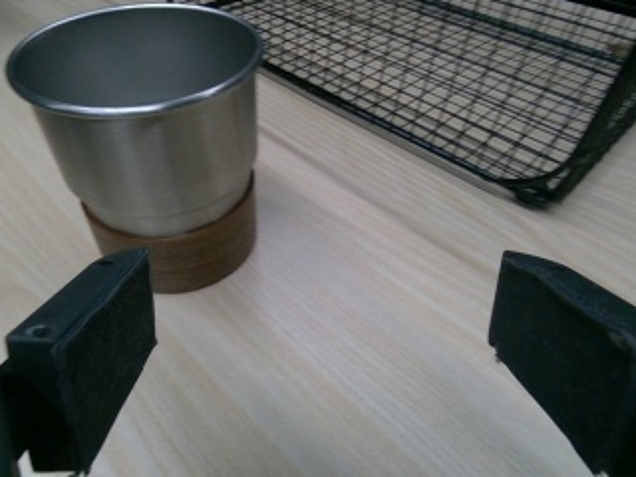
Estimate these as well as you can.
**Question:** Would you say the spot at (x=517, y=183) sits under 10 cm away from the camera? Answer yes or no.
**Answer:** no

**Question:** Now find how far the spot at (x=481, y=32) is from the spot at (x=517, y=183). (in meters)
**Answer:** 0.212 m

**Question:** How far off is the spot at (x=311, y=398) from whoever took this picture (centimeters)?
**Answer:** 14.5 cm

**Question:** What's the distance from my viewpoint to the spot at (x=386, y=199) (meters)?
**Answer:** 0.218 m

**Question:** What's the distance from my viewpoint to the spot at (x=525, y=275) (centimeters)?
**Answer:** 8.9 cm

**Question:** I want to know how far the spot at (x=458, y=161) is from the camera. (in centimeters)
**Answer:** 23.2 cm

